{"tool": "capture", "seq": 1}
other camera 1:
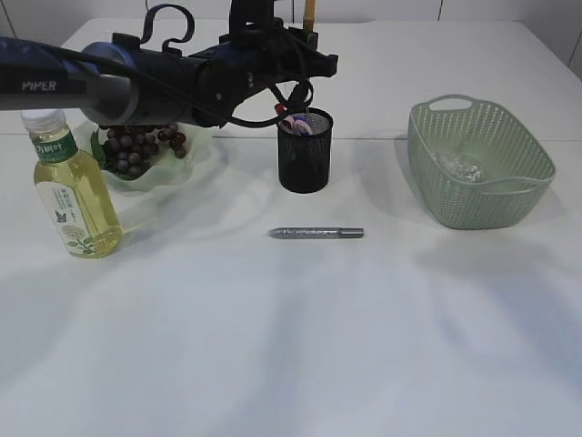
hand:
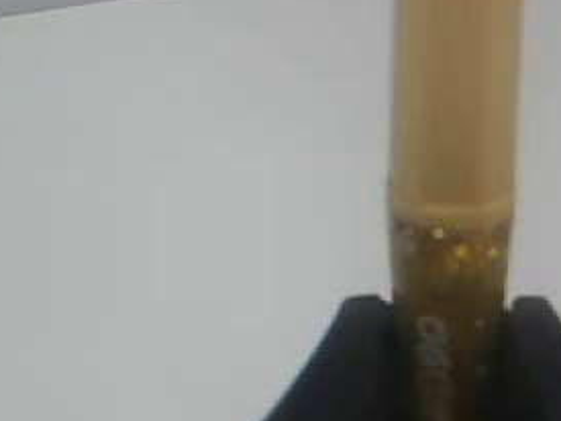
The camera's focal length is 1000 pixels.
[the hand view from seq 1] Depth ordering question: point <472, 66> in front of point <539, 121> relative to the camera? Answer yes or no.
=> Yes.
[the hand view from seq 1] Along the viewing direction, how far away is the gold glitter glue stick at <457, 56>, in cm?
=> 9.5
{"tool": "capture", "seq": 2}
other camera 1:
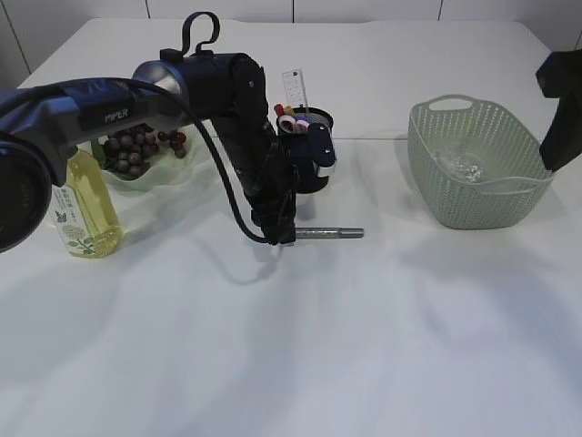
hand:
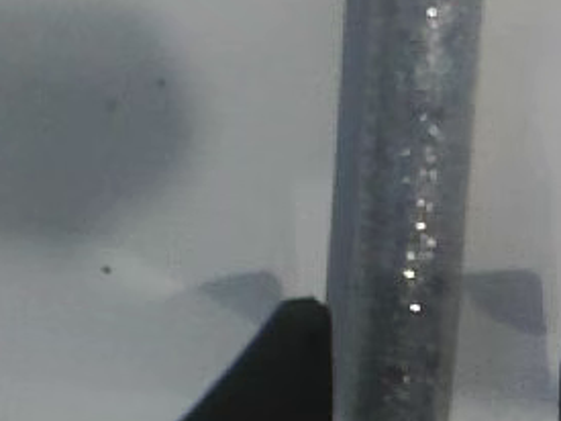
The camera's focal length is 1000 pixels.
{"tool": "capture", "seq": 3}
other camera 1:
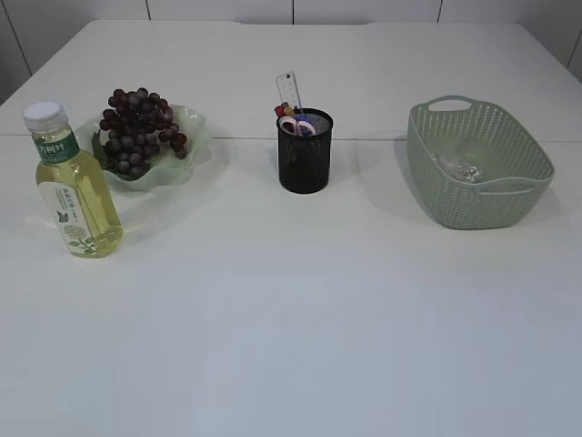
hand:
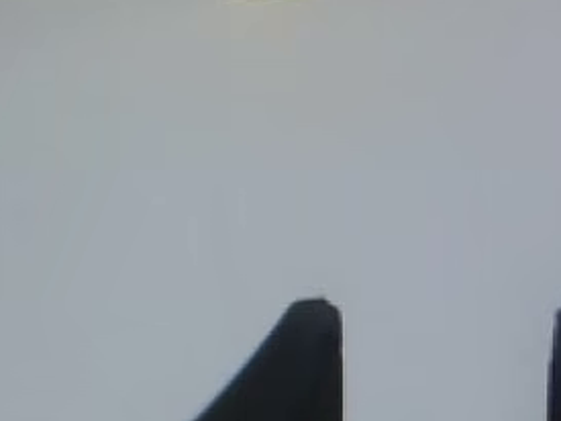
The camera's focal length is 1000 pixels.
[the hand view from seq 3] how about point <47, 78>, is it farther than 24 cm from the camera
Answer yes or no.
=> Yes.
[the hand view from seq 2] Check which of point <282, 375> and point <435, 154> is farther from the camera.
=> point <435, 154>
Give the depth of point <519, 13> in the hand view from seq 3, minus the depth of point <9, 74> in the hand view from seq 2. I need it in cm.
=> 32.7
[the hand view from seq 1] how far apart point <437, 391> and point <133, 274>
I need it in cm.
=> 41.3
